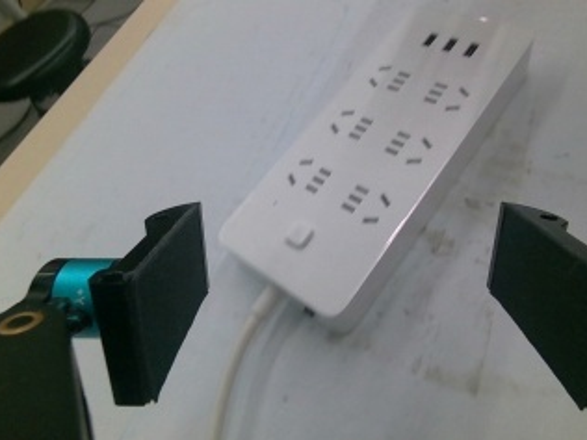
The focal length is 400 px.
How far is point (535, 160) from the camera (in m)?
0.232
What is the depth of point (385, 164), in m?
0.220
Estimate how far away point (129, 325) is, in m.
0.072
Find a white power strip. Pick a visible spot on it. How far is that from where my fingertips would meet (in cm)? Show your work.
Where the fingertips would meet: at (346, 249), depth ≈ 11.4 cm
White power strip: at (329, 220), depth ≈ 21.1 cm
Forward = object depth - fingertip depth = 21.1 - 11.4 = 9.7 cm
Right of the fingertips ≈ -0.1 cm
Down from the fingertips ≈ -0.9 cm
Total distance = √(forward² + right² + down²) = √(9.7² + (-0.1)² + (-0.9)²) = 9.7 cm
